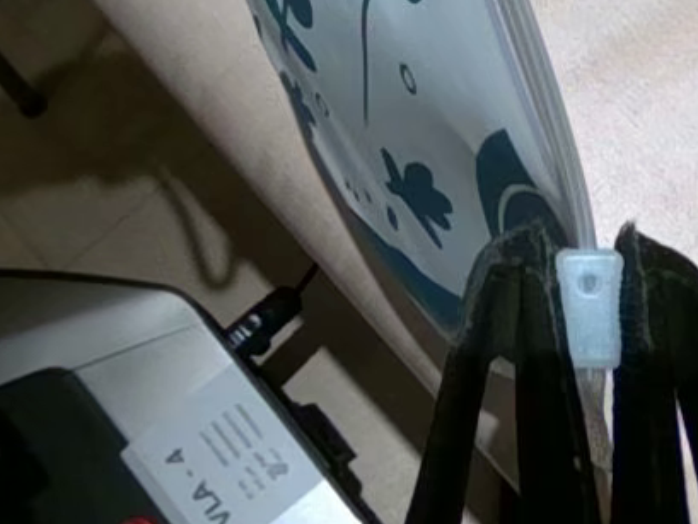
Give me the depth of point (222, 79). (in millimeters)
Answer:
267 millimeters
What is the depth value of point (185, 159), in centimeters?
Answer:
112.5 centimeters
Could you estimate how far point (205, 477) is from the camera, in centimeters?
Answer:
76.7 centimeters
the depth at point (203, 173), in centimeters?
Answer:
112.1 centimeters
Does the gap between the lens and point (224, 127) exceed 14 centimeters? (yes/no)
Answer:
yes
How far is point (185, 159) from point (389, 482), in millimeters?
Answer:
378 millimeters
